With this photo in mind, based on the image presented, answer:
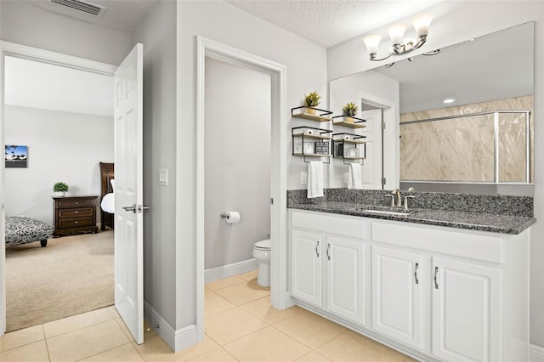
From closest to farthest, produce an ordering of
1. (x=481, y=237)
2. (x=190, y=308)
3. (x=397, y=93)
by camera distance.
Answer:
1. (x=481, y=237)
2. (x=190, y=308)
3. (x=397, y=93)

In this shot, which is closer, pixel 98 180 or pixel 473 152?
pixel 473 152

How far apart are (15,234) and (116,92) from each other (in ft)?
11.4

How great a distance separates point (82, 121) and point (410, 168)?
687 centimetres

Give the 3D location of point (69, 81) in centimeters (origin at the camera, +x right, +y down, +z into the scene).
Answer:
(-302, -149, 454)

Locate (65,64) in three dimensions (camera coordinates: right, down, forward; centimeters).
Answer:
(-166, -94, 245)

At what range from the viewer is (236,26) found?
2.40 metres

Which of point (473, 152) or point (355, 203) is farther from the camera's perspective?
point (355, 203)

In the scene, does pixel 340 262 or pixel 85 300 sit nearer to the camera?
pixel 340 262

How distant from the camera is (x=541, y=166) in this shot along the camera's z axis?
1.86 meters

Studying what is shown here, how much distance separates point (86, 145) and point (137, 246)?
225 inches

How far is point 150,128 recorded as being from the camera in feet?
8.04

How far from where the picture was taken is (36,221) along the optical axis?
203 inches

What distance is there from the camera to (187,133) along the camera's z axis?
2.11 m

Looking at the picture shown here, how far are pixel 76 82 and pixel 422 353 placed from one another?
540cm

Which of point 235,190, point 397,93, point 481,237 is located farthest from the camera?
point 235,190

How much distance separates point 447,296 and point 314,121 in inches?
73.8

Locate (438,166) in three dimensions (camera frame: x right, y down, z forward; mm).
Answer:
(1288, -115, 2361)

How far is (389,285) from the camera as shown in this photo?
2004 mm

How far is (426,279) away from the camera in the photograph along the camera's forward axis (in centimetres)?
182

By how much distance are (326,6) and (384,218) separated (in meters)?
1.67

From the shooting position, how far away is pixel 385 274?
2.03m

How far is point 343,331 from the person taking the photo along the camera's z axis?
230 cm
